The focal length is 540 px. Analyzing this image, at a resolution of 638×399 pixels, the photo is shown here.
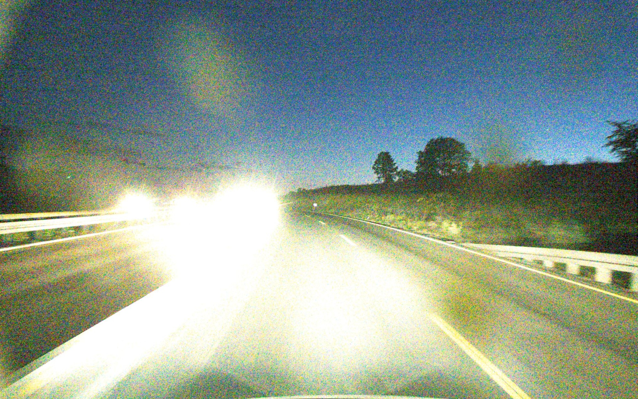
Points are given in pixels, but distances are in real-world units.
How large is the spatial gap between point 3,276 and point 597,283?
40.1 ft

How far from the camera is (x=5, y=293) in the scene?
28.0ft

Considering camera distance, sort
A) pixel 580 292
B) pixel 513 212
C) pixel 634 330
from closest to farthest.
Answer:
1. pixel 634 330
2. pixel 580 292
3. pixel 513 212

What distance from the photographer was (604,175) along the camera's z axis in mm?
31448

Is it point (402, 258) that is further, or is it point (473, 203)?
point (473, 203)

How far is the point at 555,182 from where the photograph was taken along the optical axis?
36576mm

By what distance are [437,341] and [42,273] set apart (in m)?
8.68

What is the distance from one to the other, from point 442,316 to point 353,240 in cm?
1480

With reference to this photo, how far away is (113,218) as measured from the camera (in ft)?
79.4

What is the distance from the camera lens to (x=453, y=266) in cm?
1362

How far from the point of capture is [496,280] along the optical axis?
1128 cm

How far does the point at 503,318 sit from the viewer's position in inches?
291

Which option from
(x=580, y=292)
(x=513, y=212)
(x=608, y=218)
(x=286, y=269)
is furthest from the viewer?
(x=513, y=212)

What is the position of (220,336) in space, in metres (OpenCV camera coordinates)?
(-1.20, 1.54, 6.16)

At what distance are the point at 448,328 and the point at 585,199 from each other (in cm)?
2540

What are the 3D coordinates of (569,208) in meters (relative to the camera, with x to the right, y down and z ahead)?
(13.25, 0.65, 29.03)

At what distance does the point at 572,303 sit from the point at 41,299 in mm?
8374

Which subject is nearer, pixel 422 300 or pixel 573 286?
pixel 422 300

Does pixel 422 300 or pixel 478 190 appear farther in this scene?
pixel 478 190

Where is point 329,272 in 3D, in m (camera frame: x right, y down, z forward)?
(0.11, 1.63, 11.99)

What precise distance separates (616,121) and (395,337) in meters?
63.8

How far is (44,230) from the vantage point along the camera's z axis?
17.5 m

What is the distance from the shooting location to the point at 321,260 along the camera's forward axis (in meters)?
14.5
